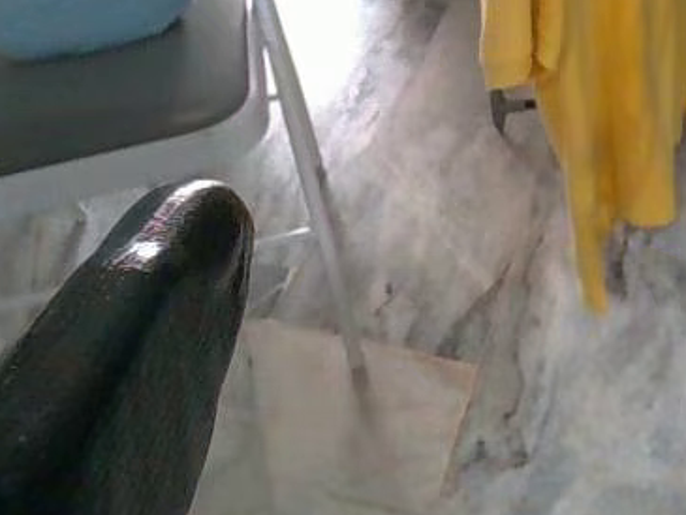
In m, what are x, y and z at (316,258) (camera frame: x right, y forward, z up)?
(-0.036, 1.139, 0.000)

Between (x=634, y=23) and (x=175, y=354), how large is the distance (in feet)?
2.27

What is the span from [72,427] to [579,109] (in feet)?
2.21

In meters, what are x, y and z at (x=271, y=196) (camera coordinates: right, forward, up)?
(-0.111, 1.239, 0.098)

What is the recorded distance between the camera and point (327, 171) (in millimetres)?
1253

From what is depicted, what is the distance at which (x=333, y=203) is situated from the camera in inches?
47.40

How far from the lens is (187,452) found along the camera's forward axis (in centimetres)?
8.4

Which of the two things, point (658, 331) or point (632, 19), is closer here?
point (632, 19)

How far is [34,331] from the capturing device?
0.243 ft

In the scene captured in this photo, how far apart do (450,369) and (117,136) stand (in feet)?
1.58

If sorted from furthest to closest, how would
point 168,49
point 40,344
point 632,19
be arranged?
1. point 168,49
2. point 632,19
3. point 40,344

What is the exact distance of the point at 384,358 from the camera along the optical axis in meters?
1.00

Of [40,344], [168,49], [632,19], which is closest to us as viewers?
[40,344]

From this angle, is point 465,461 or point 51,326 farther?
point 465,461

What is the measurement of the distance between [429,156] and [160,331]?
3.861 feet

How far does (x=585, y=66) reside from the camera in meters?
0.66

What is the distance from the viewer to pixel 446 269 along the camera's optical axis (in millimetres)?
1075

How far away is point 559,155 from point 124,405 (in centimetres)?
71.2

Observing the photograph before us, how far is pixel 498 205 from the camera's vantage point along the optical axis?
3.712 feet

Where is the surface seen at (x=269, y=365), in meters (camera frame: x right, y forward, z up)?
(-0.092, 1.035, -0.138)

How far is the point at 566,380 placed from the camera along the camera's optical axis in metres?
0.93

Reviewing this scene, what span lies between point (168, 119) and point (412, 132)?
0.59 metres

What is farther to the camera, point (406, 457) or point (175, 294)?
point (406, 457)
